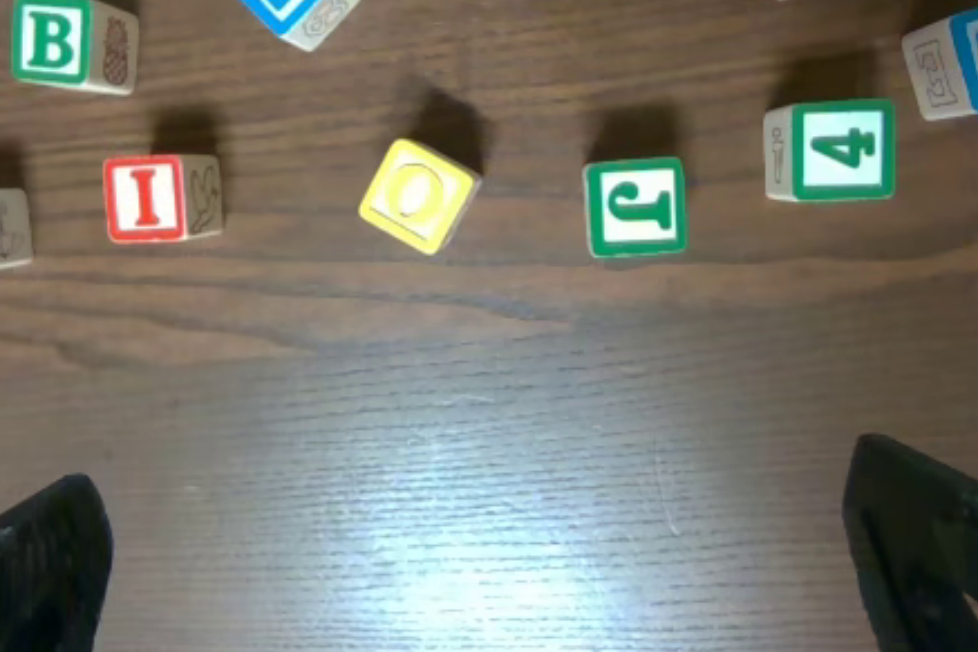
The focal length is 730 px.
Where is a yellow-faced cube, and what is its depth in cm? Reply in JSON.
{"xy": [424, 187], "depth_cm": 23.9}
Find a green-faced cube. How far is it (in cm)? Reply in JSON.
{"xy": [831, 146], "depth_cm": 22.1}
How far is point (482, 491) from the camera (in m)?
0.279
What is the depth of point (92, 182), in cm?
28.7
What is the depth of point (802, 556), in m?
0.265
